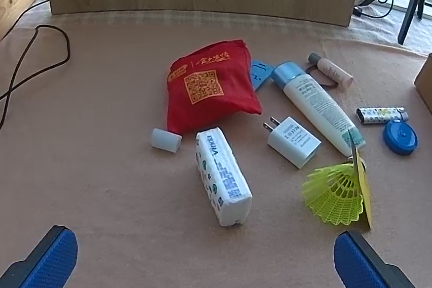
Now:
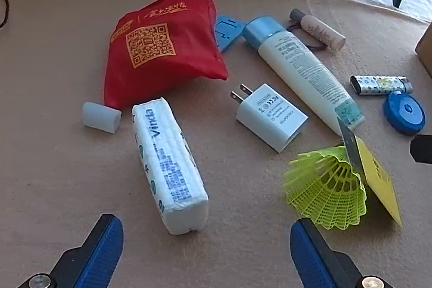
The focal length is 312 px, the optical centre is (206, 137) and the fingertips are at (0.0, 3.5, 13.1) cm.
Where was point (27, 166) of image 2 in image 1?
[105, 177]
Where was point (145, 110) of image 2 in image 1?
[206, 136]
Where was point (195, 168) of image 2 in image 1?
[243, 176]
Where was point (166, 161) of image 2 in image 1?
[223, 171]
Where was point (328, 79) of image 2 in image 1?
[337, 112]
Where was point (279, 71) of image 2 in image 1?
[300, 106]
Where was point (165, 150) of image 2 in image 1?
[222, 164]
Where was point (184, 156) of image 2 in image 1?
[235, 168]
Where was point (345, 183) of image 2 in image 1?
[349, 191]
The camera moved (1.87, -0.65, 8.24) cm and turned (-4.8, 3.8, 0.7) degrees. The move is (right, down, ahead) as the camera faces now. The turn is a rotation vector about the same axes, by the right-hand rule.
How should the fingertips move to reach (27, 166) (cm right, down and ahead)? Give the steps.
Same point in image 1: (105, 177)
Lens distortion: too large to triangulate
Estimated depth ~ 21.6 cm
Right of the camera ~ -14.1 cm
Down from the camera ~ 2.3 cm
Offset = (right, down, depth) - fingertips = (-14.1, 2.3, 21.6) - (0.0, 3.5, 13.1) = (-14.1, -1.2, 8.5) cm
Is that point where the fingertips would close? no
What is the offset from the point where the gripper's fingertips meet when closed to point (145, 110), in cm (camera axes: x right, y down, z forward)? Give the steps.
Same point in image 1: (206, 136)
Lens distortion: small
With the camera's turn undone = (206, 136) rotated by (4.8, -3.8, -0.7) degrees = (185, 110)
Parallax in x = 185 - 145 = 40 px
Pixels from centre = 185 - 206 = -21 px
Depth = (focal length * move right - pixels from centre * move ahead) / parallax = (312 * 1.87 - (-21) * 8.24) / 40 = (583.44 - (-173.04)) / 40 = 756.48 / 40 = 18.9 cm
Right of the camera = (x - centre x) * depth / focal length = (145 - 206) * 18.9 / 312 = -3.7 cm
Down from the camera = (y - centre y) * depth / focal length = (110 - 137) * 18.9 / 312 = -1.6 cm
Offset = (right, down, depth) - fingertips = (-3.7, -1.6, 18.9) - (0.0, 3.5, 13.1) = (-3.7, -5.1, 5.8) cm
Is that point where the fingertips would close? no
